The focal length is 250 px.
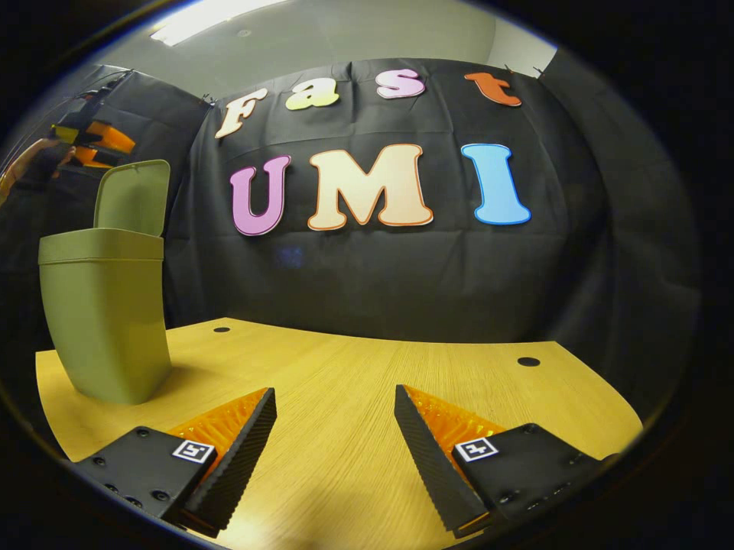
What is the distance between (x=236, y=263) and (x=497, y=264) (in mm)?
819

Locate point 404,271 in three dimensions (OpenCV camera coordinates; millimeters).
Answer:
(95, -10, 614)

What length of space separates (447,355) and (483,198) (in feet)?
1.470

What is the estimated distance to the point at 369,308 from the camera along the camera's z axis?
64.8cm

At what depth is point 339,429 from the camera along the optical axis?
0.244 meters

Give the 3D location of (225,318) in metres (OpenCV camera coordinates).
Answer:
(-0.534, 0.185, 0.790)

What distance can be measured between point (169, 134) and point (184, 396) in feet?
4.023

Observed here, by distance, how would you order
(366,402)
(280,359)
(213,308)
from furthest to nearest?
(213,308)
(280,359)
(366,402)

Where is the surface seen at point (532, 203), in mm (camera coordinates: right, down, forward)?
(454, -219, 509)

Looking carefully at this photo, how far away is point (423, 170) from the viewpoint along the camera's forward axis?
23.42 inches

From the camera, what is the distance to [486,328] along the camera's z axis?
562 millimetres

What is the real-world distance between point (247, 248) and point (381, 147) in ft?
1.893

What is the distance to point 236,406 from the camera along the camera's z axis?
9.7 cm

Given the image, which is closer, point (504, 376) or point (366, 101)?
point (504, 376)

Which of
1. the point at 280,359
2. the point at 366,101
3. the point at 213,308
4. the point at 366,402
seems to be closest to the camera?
the point at 366,402

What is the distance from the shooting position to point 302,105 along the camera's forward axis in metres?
0.712

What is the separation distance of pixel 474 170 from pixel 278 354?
729 mm

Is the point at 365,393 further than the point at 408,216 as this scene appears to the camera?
No

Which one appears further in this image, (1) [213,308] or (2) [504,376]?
(1) [213,308]

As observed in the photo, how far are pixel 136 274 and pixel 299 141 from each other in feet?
2.336

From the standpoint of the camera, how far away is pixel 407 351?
1.784ft

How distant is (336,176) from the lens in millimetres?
655

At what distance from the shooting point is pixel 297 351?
52.7 cm
